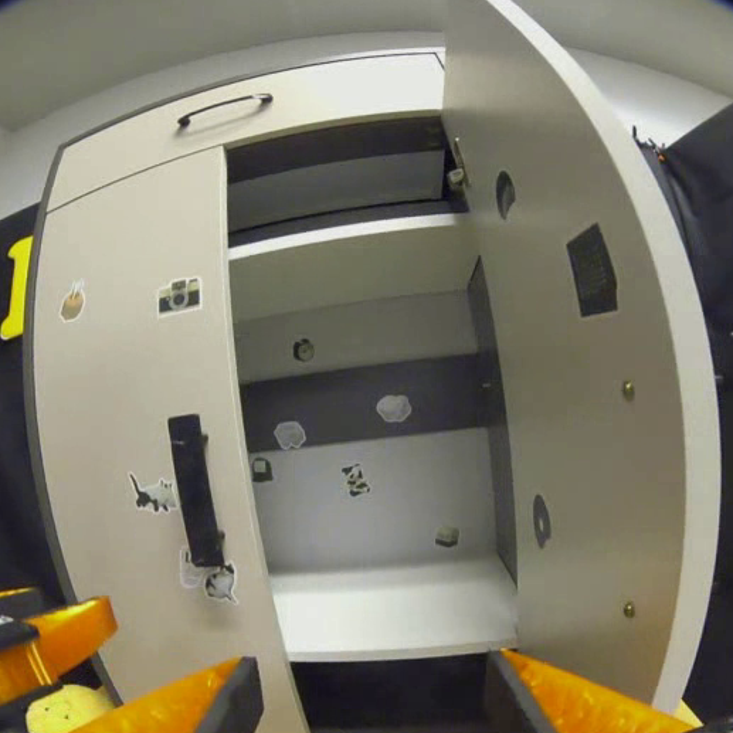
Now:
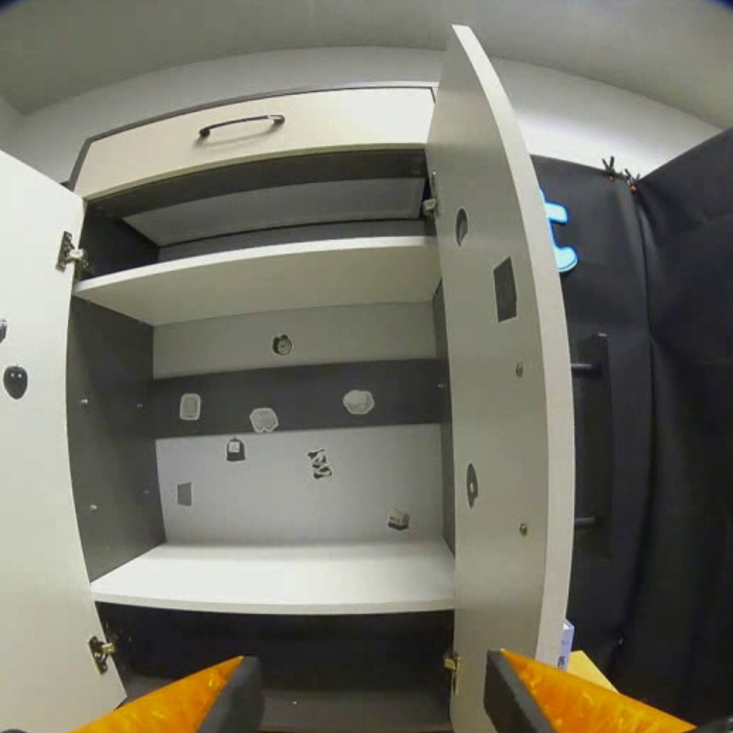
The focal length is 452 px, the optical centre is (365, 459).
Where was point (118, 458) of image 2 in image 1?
hidden
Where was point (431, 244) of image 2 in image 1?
[464, 221]
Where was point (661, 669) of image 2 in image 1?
[723, 671]
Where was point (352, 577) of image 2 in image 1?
[399, 603]
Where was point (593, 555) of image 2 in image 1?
hidden
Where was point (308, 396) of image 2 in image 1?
[336, 405]
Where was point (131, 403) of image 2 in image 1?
hidden
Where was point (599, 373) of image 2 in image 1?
hidden
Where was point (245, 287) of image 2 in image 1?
[253, 288]
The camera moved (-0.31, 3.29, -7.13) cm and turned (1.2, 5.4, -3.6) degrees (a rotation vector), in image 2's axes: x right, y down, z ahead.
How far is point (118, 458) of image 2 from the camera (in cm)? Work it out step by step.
Match in image 1: hidden, so can't triangulate
Depth by eye ≈ 56.3 cm
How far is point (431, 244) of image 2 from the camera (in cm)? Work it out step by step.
Match in image 1: (464, 221)
Lens distortion: too large to triangulate
Depth by eye ≈ 42.5 cm
